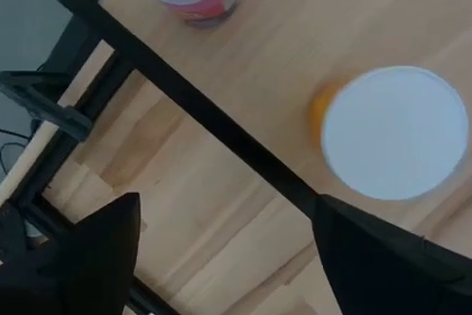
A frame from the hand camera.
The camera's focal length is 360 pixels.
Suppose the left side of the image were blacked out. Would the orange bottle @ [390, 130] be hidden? no
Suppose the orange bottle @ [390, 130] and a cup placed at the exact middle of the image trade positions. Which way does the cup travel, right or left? right
